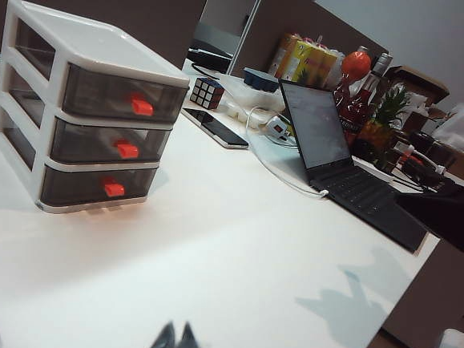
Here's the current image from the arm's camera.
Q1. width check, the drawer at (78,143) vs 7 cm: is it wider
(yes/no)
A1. no

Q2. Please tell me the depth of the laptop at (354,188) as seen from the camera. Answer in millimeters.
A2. 777 mm from the camera.

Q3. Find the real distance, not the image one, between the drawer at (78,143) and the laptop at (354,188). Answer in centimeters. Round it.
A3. 61 cm or so.

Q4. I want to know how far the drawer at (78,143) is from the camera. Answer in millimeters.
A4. The drawer at (78,143) sits about 338 mm away.

